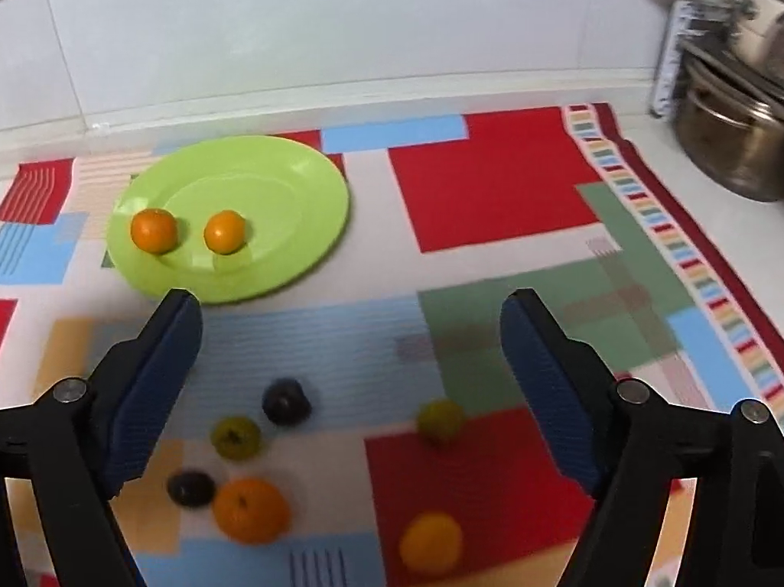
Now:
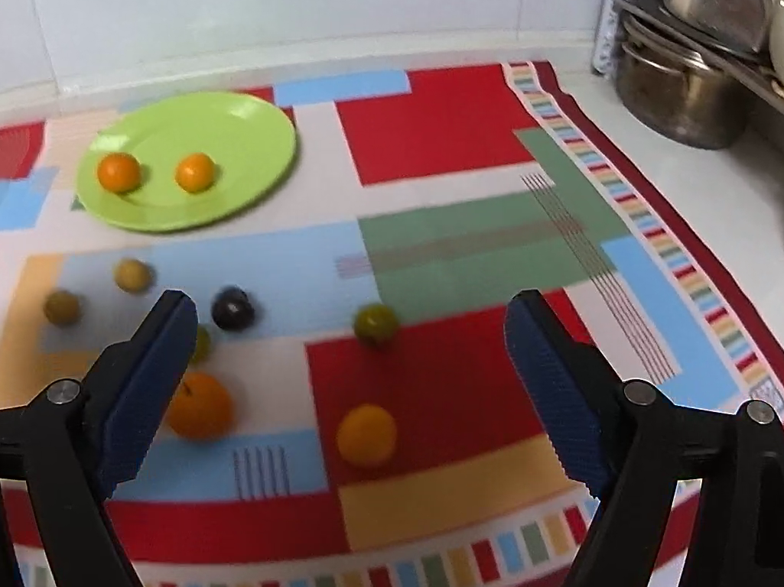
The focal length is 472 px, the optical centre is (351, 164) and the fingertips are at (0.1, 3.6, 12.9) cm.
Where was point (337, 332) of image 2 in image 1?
[398, 426]
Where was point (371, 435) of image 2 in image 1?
[436, 545]
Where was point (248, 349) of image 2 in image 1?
[303, 446]
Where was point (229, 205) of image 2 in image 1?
[280, 273]
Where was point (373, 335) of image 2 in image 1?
[438, 433]
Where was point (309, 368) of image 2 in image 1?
[368, 465]
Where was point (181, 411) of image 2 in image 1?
[235, 519]
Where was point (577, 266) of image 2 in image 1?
[644, 345]
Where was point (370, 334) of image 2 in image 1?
[434, 433]
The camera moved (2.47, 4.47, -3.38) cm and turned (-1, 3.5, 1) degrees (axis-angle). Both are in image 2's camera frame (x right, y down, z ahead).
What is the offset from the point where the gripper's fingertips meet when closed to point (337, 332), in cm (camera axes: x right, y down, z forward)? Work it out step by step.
Match in image 1: (398, 426)
Lens distortion: too large to triangulate
Depth ~ 29.0 cm
Right of the camera ~ -0.9 cm
Down from the camera ~ 10.8 cm
From the fingertips = (right, down, depth) - fingertips = (-0.9, 10.8, 29.0) - (0.1, 3.6, 12.9) = (-1.0, 7.2, 16.1) cm
Between the fingers? no
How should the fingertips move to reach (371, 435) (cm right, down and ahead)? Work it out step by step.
Match in image 1: (436, 545)
Lens distortion: too large to triangulate
Depth ~ 20.8 cm
Right of the camera ~ 1.0 cm
Down from the camera ~ 13.6 cm
From the fingertips = (right, down, depth) - fingertips = (1.0, 13.6, 20.8) - (0.1, 3.6, 12.9) = (0.9, 10.0, 7.9) cm
Between the fingers? no
